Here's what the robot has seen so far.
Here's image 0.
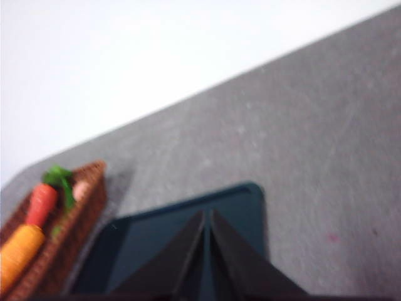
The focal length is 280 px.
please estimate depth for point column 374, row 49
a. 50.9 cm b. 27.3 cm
a.
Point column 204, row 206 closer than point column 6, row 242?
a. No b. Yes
b.
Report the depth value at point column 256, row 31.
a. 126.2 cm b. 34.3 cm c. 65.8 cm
c.
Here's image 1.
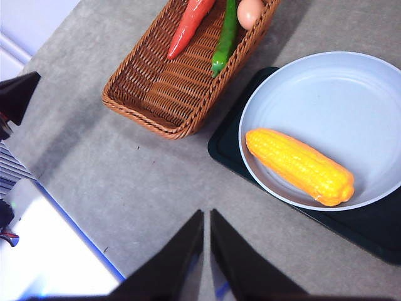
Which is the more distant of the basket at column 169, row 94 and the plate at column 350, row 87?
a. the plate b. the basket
b.
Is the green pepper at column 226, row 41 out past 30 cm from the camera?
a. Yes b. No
a.
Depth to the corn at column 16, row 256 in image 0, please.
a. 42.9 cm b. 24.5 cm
a.
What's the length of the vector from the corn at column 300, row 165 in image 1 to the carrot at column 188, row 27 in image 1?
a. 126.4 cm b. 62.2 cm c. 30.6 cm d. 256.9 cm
c.
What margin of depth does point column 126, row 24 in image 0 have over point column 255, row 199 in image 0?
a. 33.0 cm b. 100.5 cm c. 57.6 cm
a.
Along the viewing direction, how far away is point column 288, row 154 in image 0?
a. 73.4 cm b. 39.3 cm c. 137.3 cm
b.
